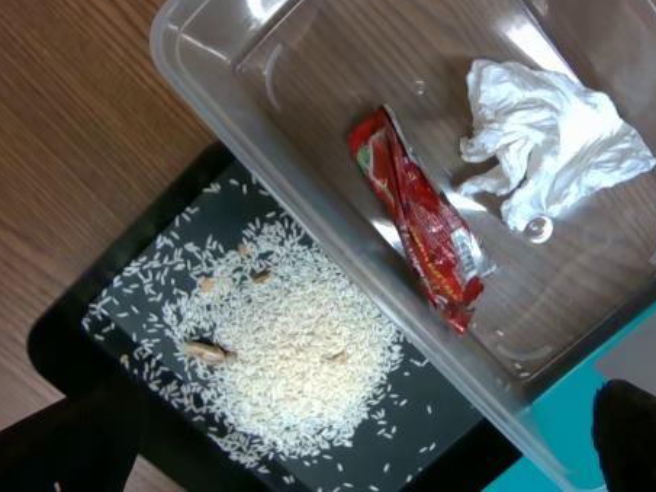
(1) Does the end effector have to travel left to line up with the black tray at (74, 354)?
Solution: yes
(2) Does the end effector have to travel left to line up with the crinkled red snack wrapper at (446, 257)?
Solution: no
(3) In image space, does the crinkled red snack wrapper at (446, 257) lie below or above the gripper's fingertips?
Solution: above
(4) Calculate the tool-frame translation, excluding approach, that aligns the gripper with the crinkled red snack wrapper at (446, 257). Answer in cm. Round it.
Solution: 5 cm to the right, 7 cm down
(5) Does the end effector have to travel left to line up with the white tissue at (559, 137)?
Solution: no
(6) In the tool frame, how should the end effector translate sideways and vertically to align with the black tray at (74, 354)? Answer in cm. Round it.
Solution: 19 cm to the left, 13 cm down
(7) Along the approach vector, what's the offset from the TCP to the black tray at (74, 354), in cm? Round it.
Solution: 16 cm
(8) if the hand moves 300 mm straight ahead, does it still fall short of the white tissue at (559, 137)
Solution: no
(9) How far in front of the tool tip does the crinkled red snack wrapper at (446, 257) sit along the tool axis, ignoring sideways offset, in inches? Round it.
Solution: 7 in
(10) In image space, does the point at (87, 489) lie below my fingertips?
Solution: yes
